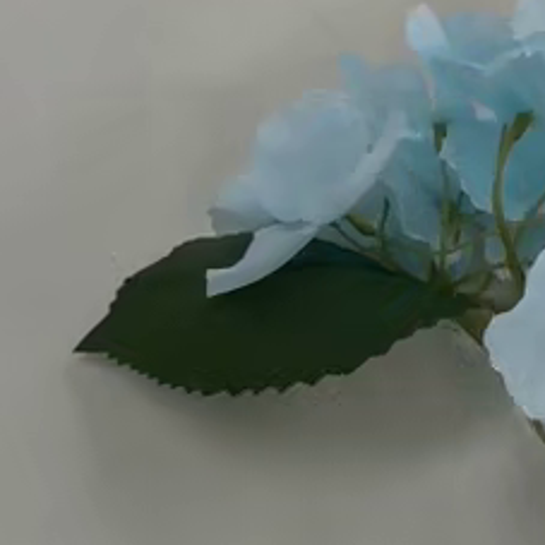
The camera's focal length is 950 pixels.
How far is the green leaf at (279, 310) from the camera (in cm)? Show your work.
Real span ≈ 8.7 cm
Endpoints: (100, 324), (459, 297)
Apparent span = √((459 − 100)² + (324 − 297)²) = 360 px
Depth = focal length × real span ÷ apparent span = 950 × 8.7 ÷ 360 = 23.0 cm
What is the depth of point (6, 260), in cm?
24.6
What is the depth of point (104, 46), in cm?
28.1
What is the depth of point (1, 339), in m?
0.24
